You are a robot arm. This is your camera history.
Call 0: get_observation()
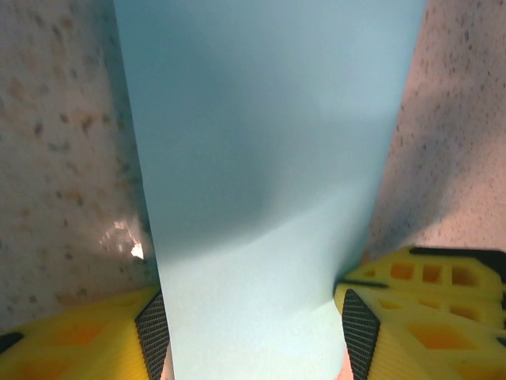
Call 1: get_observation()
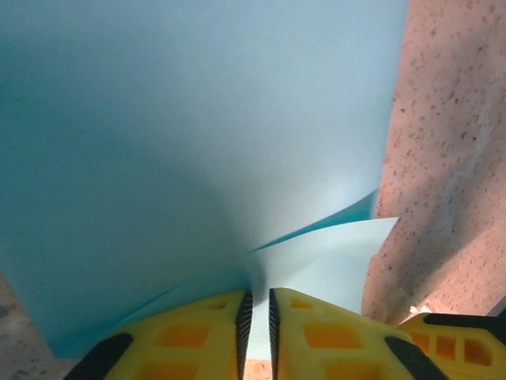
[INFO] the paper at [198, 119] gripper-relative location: left by 1 cm, up by 6 cm, back by 1 cm
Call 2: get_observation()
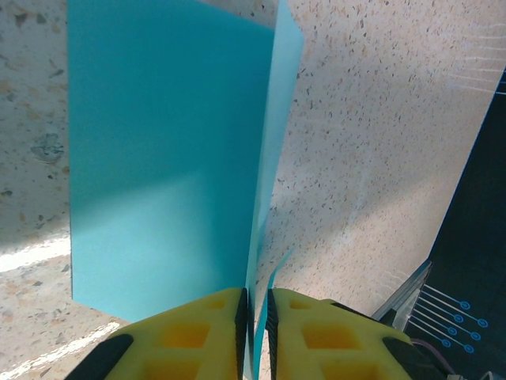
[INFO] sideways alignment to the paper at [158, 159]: left by 4 cm
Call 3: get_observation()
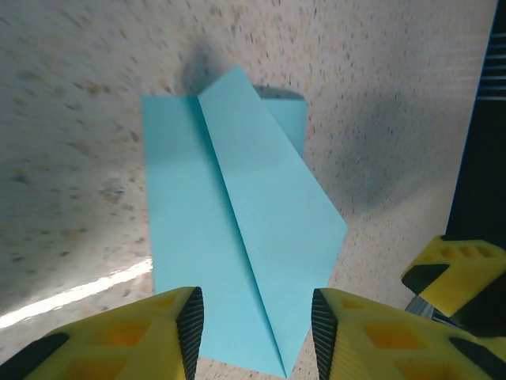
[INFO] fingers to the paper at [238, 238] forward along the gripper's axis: 6 cm
